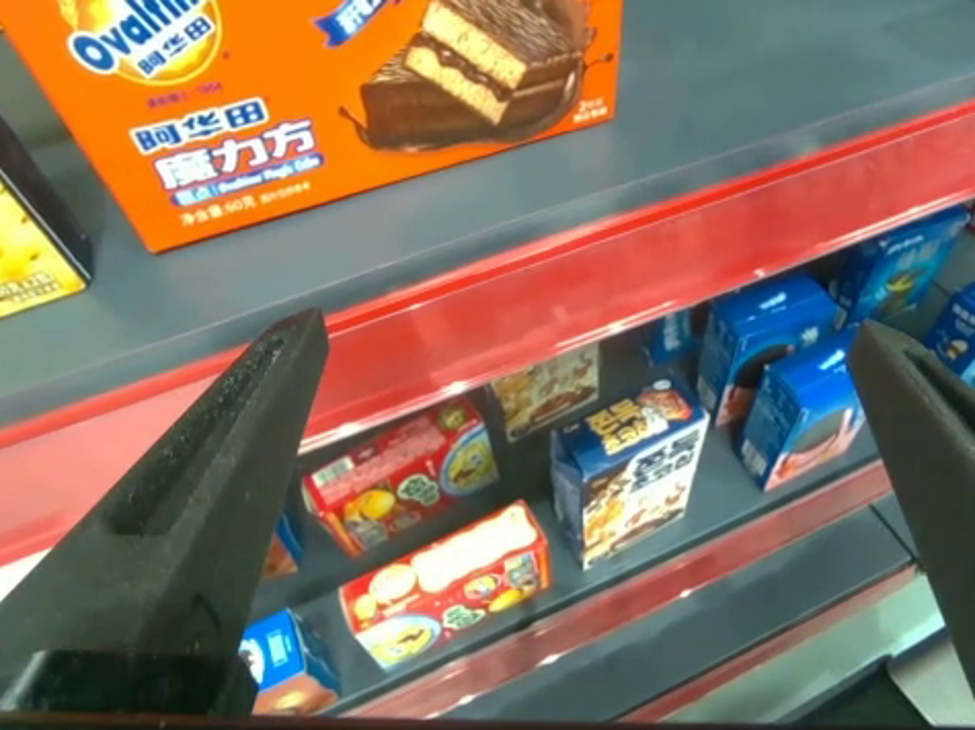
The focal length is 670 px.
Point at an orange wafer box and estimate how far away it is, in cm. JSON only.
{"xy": [319, 93], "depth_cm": 19.5}
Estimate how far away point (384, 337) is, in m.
0.198
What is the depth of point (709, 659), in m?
0.735
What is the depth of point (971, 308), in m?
0.557
